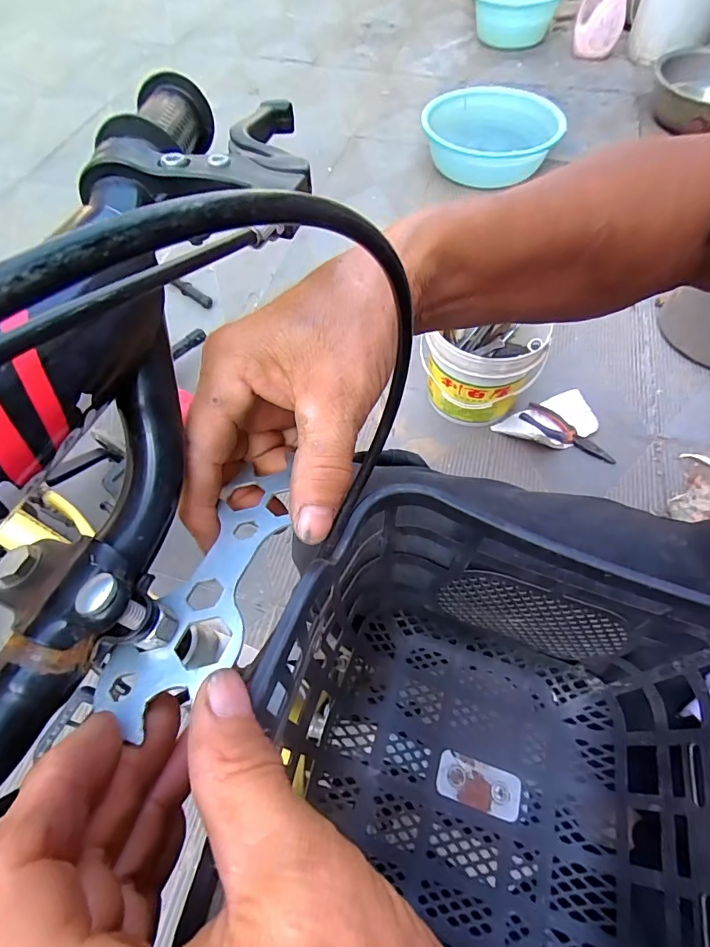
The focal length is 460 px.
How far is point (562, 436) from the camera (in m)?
0.860
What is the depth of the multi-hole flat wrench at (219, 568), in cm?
17.5
